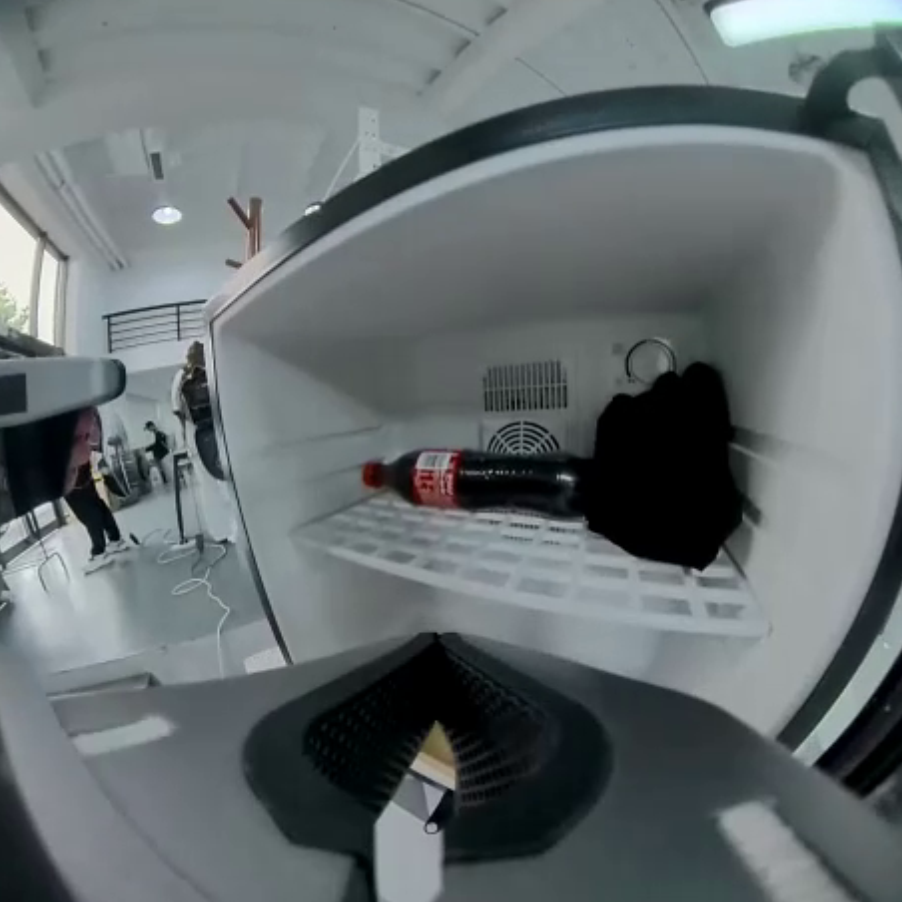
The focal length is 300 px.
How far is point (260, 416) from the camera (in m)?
0.237
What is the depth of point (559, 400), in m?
0.278
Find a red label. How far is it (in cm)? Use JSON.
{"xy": [438, 465], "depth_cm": 28.1}
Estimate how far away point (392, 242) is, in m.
0.122
